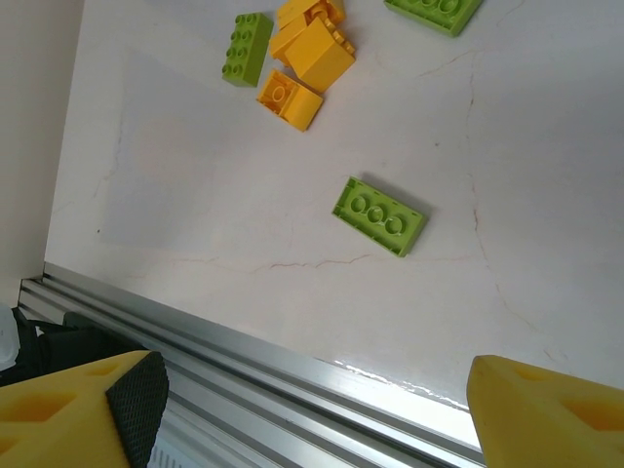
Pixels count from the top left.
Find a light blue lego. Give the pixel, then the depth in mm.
There isn't a light blue lego in this view.

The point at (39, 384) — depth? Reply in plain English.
Relative to the camera, the point at (39, 384) sits at a depth of 72mm.

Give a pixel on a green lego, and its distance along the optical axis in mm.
(380, 215), 268mm

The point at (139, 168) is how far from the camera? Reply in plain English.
The point at (139, 168) appears at a camera distance of 482mm.

